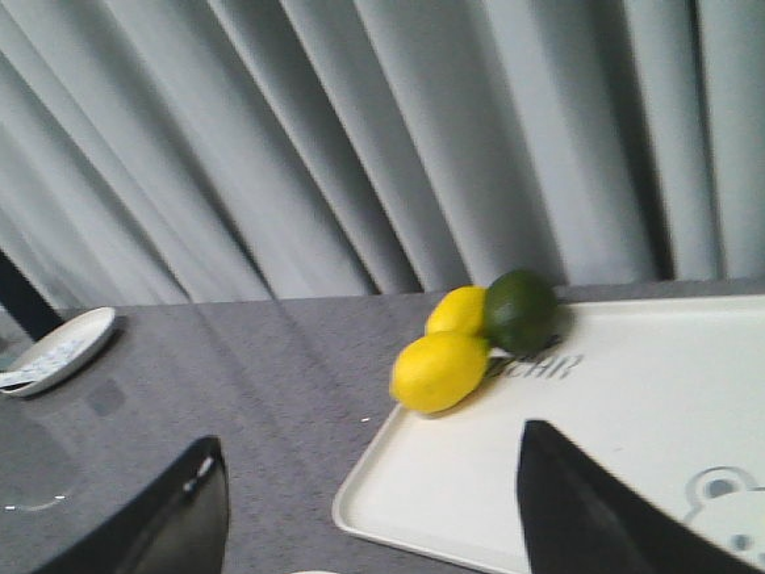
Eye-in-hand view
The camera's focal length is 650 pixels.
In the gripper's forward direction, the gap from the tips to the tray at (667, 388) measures 33 cm.
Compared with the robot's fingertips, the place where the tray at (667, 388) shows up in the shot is higher.
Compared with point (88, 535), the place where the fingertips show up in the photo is higher.
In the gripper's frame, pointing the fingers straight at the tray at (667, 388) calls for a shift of 22 cm right and 16 cm down.
